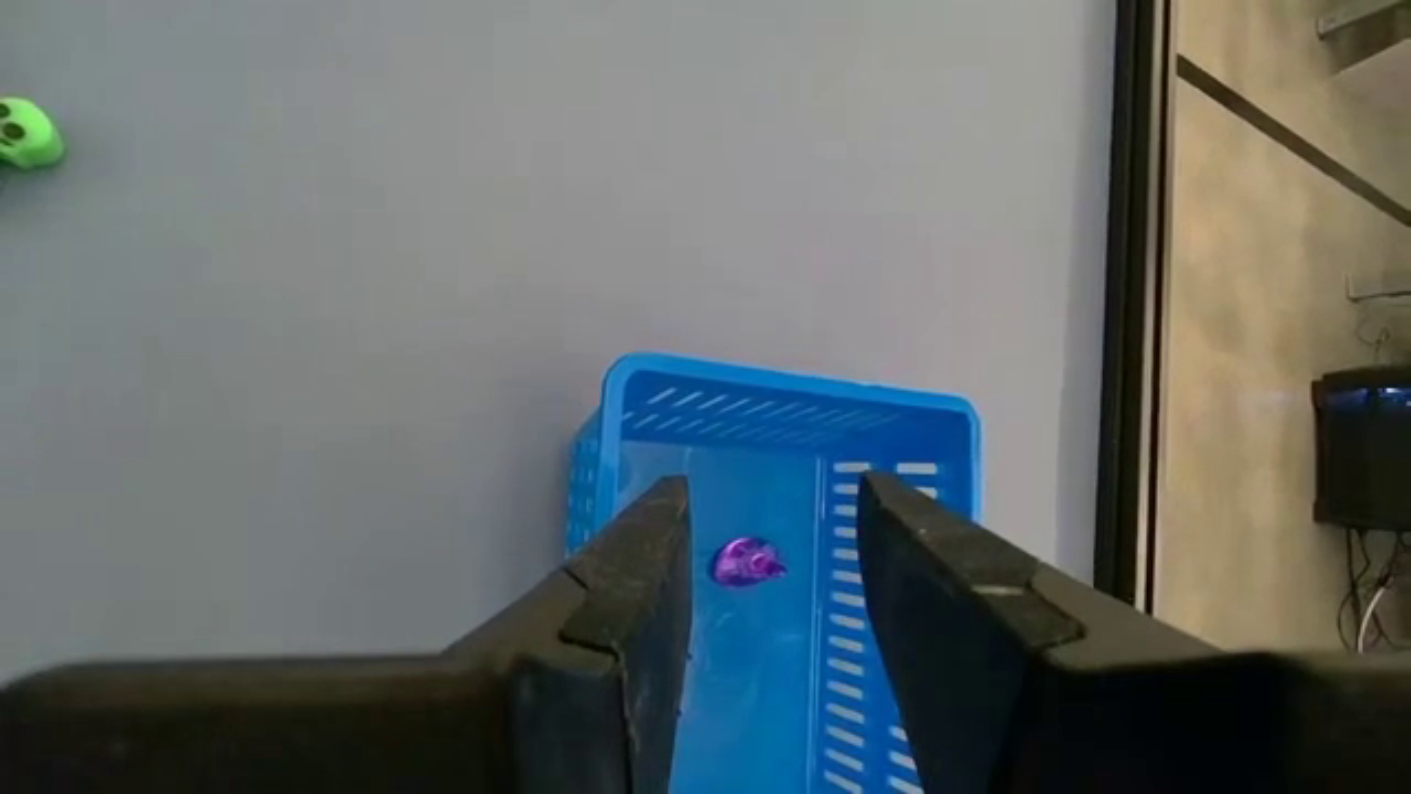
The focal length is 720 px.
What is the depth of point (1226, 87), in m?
2.003
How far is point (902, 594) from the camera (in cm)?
8.7
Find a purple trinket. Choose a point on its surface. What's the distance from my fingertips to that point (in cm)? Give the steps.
Where the fingertips would meet: at (772, 517), depth ≈ 10.9 cm
Purple trinket: at (746, 563), depth ≈ 21.6 cm
Ahead = object depth − fingertip depth = 21.6 − 10.9 = 10.7 cm
Right of the fingertips ≈ 0.2 cm
Down from the fingertips ≈ 3.2 cm
Straight-line distance = √(ahead² + right² + down²) = √(10.7² + 0.2² + 3.2²) = 11.2 cm
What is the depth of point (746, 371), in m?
0.164
